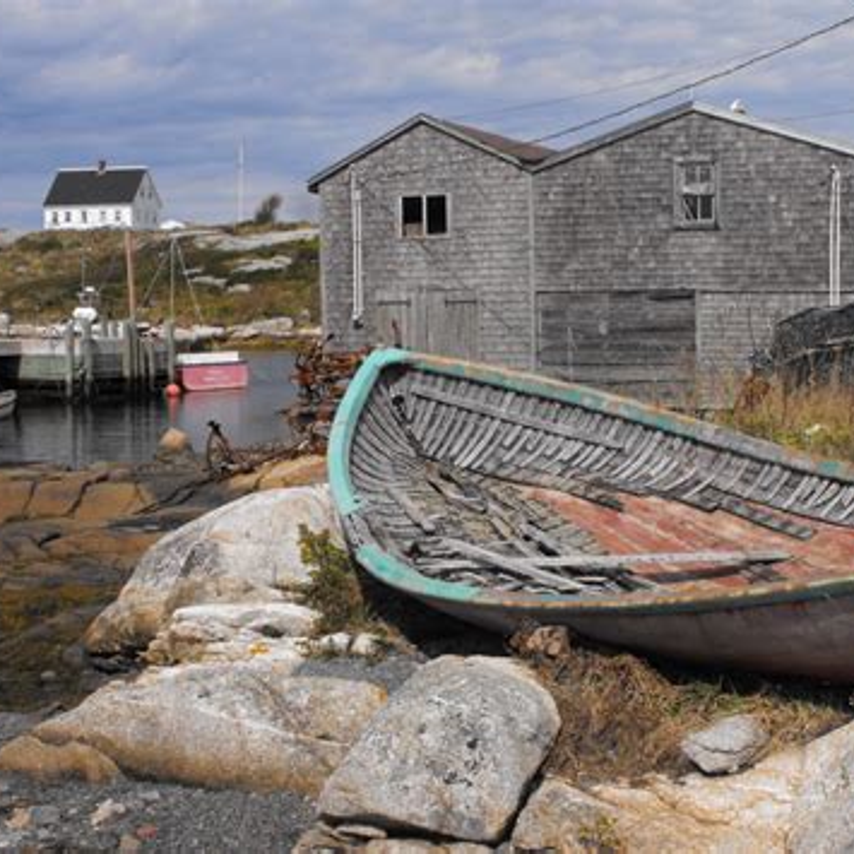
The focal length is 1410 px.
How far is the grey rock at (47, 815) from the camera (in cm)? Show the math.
Opposite edges: (30, 816), (62, 812)
True span ≈ 16.0 cm
Span in pixels = √((62 − 30)² + (816 − 812)²) = 32 px
Distance from the camera = focal length × true span / span in pixels = 1410 × 16.0 / 32 = 705.0 cm
